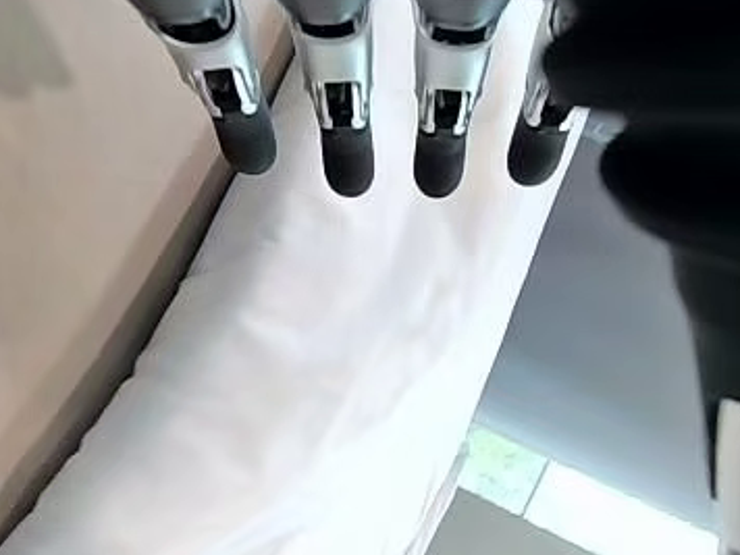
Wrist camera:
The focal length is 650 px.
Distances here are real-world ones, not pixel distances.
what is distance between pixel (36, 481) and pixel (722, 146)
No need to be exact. 27cm
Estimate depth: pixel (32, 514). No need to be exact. 26cm
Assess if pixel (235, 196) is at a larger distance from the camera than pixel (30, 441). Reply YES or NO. YES
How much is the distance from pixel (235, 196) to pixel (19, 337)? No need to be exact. 10cm
